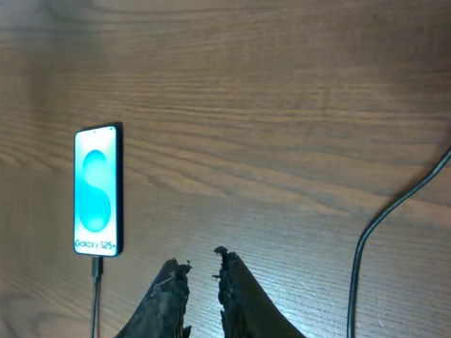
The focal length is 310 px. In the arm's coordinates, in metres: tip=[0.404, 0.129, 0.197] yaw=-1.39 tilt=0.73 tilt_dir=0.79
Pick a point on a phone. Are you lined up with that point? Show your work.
Phone: pixel (97, 139)
Going straight down, the gripper lands at: (298, 240)
Error right in the image ≈ -0.234 m
Error up in the image ≈ 0.116 m
Image right, in the arm's axes = (cos(yaw), sin(yaw)) = (cos(-1.39), sin(-1.39)) = (0.180, -0.984)
Image up, in the arm's axes = (-sin(yaw), cos(yaw)) = (0.984, 0.180)
Move = error right × image right + error up × image up = -0.234 × (0.180, -0.984) + 0.116 × (0.984, 0.180) = (0.072, 0.251) m
New position = tip + move = (0.404, 0.129) + (0.072, 0.251) = (0.476, 0.380) m
Length of the move = √(0.072² + 0.251²) = 0.261 m
Lined up (within 0.02 m)? 0.261 ≥ 0.02, so no
